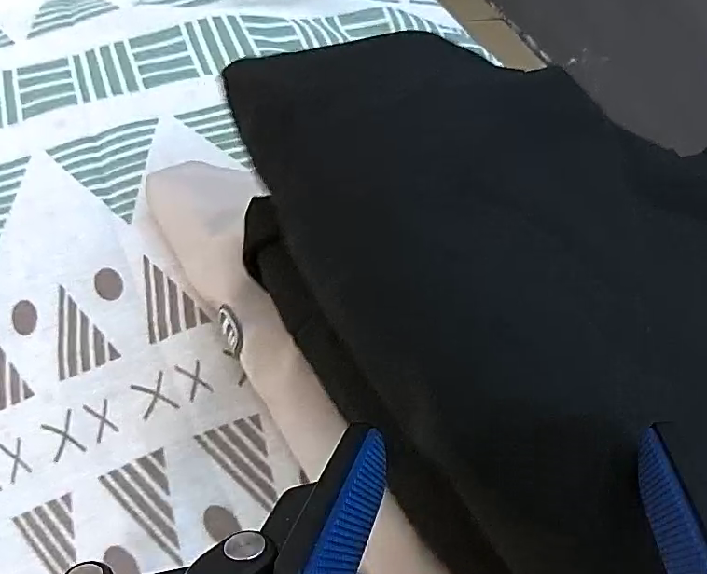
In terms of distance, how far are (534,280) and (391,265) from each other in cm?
3.9

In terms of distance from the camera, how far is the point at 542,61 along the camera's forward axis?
129.0cm

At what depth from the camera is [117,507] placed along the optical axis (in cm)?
20.3

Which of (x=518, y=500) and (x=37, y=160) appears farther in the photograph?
(x=37, y=160)

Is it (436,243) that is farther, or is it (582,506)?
(436,243)

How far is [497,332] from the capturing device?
137 mm

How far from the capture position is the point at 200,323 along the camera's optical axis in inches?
10.04

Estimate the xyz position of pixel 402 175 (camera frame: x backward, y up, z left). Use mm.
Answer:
(-159, 31, -13)

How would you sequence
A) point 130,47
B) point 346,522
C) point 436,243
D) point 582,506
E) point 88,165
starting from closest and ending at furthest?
point 346,522 → point 582,506 → point 436,243 → point 88,165 → point 130,47

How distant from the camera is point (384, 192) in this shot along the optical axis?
156 millimetres

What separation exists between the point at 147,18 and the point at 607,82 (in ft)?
3.638

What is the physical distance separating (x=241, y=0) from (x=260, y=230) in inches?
10.94

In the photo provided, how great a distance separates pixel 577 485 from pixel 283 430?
5.35 inches

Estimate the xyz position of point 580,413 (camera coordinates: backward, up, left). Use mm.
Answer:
(-126, -31, -53)

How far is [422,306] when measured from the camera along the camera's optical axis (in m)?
0.143

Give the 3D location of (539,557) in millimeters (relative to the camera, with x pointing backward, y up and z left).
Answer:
(-121, -65, -41)

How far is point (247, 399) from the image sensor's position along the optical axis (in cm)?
24.2

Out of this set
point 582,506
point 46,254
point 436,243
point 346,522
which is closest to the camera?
point 346,522

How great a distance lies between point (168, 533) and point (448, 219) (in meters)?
0.158

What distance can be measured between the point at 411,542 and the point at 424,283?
0.336 feet

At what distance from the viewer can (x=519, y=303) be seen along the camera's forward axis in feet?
0.470

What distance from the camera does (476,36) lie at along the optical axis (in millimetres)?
1255

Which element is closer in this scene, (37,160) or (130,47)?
(37,160)
